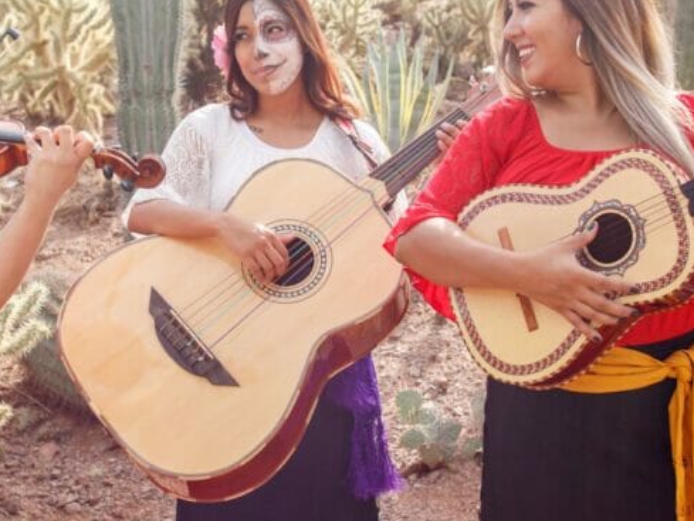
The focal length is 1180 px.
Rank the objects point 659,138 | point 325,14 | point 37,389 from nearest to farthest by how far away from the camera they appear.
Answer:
point 659,138 < point 37,389 < point 325,14

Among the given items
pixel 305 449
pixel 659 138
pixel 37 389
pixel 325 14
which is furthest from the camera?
pixel 325 14

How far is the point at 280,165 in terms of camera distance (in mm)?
2731

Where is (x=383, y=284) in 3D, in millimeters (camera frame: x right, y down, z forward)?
(78, 51, 2569)

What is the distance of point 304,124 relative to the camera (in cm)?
288

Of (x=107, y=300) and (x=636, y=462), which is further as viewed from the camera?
(x=107, y=300)

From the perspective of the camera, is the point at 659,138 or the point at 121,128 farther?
the point at 121,128

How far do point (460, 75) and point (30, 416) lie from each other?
5743 mm

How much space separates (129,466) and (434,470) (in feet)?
4.33

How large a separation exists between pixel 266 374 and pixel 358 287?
0.90 feet

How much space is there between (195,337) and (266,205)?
35 cm

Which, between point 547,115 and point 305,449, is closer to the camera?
point 547,115

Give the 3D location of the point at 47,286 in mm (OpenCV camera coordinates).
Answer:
(-1371, 118, 5352)

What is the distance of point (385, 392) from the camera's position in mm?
4890

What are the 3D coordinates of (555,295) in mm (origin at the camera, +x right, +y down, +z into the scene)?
(346, 58, 2009)

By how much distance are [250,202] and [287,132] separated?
0.24 meters

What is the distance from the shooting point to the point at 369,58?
649 centimetres

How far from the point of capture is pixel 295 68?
2814 mm

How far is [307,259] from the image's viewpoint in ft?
8.72

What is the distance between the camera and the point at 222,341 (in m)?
2.58

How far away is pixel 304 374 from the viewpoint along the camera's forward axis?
2496 mm

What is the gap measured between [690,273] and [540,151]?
1.30 feet

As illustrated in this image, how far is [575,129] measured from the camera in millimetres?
2220
